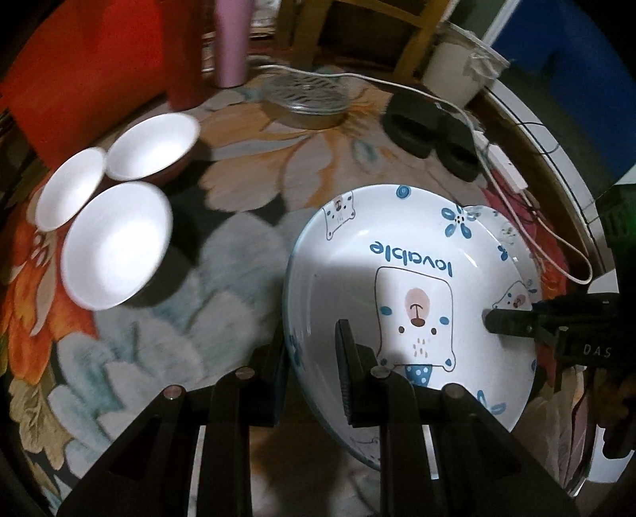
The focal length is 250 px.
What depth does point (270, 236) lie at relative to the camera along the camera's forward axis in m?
0.23

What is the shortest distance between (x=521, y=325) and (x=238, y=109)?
417mm

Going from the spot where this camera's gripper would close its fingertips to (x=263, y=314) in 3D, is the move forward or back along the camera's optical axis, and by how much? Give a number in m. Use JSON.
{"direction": "forward", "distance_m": 0.069}

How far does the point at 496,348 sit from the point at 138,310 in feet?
0.96

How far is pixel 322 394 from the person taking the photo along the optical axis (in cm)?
9.9

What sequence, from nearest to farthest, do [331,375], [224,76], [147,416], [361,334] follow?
[147,416], [331,375], [361,334], [224,76]

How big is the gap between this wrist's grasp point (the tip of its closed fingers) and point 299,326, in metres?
0.02

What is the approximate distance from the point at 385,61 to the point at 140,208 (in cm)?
77.4

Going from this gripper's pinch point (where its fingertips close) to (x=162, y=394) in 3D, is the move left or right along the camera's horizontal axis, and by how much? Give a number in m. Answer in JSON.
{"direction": "left", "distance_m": 0.051}

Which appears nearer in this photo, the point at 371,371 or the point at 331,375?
the point at 371,371

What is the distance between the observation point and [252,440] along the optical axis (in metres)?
0.16

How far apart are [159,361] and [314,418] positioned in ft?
0.45

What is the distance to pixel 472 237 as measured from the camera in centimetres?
16.7

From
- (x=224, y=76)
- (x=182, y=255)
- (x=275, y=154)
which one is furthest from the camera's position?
(x=224, y=76)

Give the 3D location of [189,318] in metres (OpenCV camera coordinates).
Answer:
(-0.107, 0.044, 0.183)

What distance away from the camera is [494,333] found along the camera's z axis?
0.469 ft

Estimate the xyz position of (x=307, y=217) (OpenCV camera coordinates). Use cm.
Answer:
(-1.0, -4.9, 24.7)

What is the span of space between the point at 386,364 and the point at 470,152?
1.330 feet

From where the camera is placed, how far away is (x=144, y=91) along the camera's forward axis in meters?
0.23

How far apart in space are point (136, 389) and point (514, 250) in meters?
0.48

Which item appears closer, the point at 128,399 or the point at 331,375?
the point at 331,375

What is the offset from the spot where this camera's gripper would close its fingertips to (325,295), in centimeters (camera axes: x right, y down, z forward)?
(0.5, -1.8, 0.5)

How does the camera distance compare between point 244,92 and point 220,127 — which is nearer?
point 220,127

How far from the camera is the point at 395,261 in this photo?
162mm

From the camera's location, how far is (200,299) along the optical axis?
0.627 ft

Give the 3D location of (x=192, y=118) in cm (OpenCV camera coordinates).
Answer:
(-13.7, -16.0, 20.7)

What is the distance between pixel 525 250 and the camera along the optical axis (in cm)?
26.5
